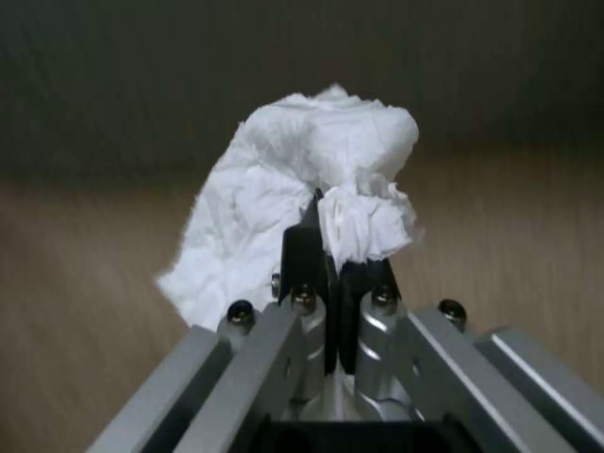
(1) In this picture, how far from the camera is the spot at pixel (x=382, y=51) (centimetres)? Reply in plain English.
Solution: Somewhere near 26.4 centimeters.
(2) Which is nearer to the camera, would you say: the spot at pixel (x=542, y=95) or the spot at pixel (x=163, y=25)? Reply in plain English.
Solution: Pretty sure it's the spot at pixel (x=163, y=25).
(3) How much distance separates the camera from the spot at pixel (x=522, y=47) (centimetres)? Reply in plain English.
Solution: I'd estimate 28.3 centimeters.
(4) distance camera the spot at pixel (x=103, y=72)
Measure in centimetres. Reply in plain English.
Solution: It's 23.9 centimeters away.
(5) Distance of the spot at pixel (x=32, y=100) from camera < 46 centimeters? (Y/N)
Solution: Y
(6) If I'm looking through this camera, how far away is the spot at pixel (x=432, y=59) (centimetres)? Reply in plain English.
Solution: About 27.5 centimeters.
